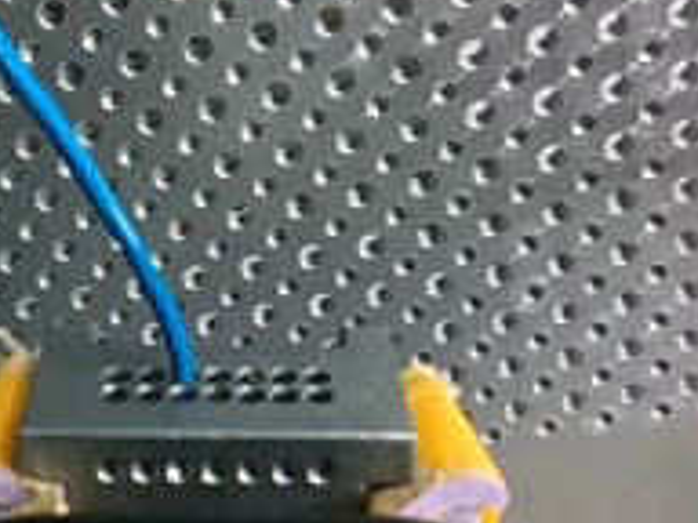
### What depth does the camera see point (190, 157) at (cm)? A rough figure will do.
34 centimetres

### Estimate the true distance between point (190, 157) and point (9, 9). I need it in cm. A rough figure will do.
7 centimetres

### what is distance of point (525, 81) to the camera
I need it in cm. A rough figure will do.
34 centimetres

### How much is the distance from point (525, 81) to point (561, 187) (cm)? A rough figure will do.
4 centimetres

